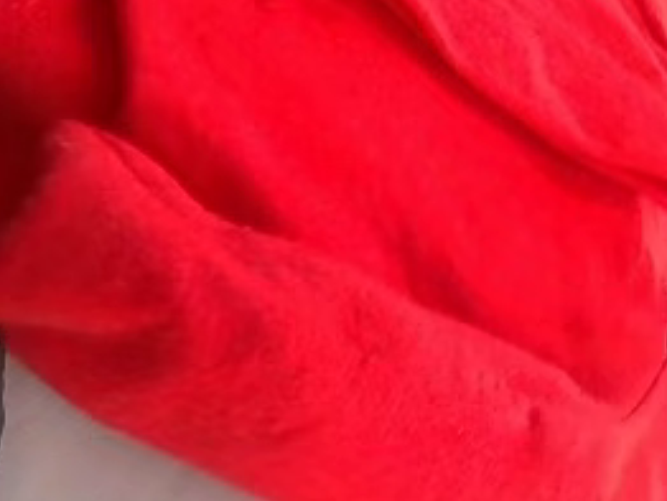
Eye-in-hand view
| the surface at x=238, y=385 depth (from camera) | 4 inches |
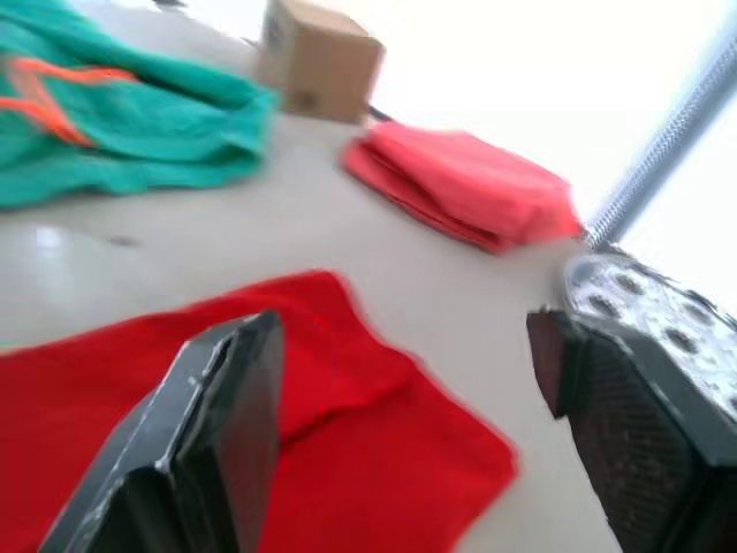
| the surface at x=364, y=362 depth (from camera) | 9 inches |
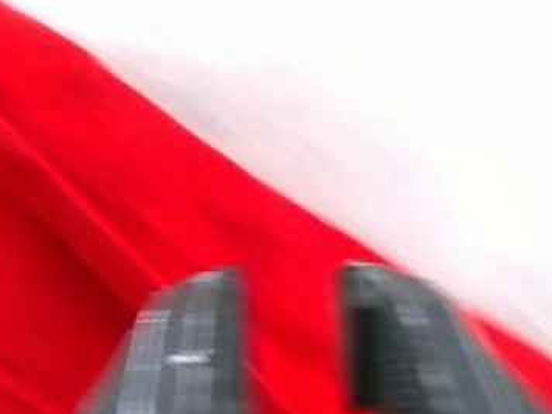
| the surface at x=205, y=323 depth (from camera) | 3 inches |
